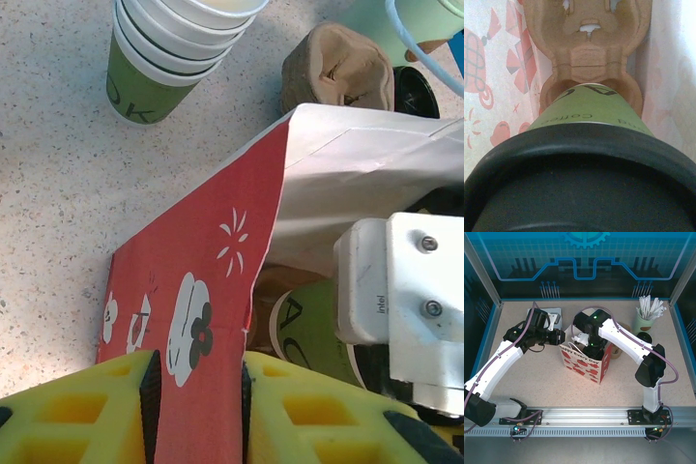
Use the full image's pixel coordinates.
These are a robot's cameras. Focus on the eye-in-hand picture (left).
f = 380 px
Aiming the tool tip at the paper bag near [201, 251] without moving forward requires 0.001 m to the right and 0.009 m up.
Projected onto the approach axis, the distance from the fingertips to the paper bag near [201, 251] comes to 0.043 m.
